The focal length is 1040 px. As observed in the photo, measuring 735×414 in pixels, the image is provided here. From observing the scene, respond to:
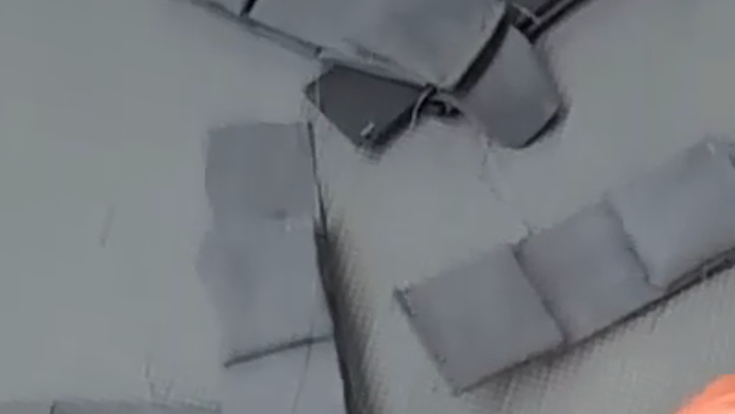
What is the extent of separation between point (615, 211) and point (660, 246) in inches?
0.88

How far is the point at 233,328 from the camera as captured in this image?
0.400 metres

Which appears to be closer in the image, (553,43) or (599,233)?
(599,233)

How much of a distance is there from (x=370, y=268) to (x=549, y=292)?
3.01 inches

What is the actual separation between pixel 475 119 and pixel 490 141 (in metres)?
0.013

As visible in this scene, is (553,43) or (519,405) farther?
(553,43)

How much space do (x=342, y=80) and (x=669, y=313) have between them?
0.167 meters

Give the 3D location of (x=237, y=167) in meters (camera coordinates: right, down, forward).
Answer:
(-0.053, -0.016, 0.437)

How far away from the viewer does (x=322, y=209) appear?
17.10 inches

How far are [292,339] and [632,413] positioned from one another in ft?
0.454

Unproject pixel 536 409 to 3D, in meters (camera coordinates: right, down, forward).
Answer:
(0.066, 0.079, 0.398)

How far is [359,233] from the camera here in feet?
1.424

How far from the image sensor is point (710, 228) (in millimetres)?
395

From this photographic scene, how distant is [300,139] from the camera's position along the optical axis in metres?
0.443

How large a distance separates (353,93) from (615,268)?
0.438 ft

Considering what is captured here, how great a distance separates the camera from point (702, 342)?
1.336 feet

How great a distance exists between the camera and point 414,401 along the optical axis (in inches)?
16.05

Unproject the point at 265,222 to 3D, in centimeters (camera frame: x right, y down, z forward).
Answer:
(-4.0, 0.7, 41.9)

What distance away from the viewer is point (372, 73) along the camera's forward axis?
16.97 inches

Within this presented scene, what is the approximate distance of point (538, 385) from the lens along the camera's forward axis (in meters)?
0.399
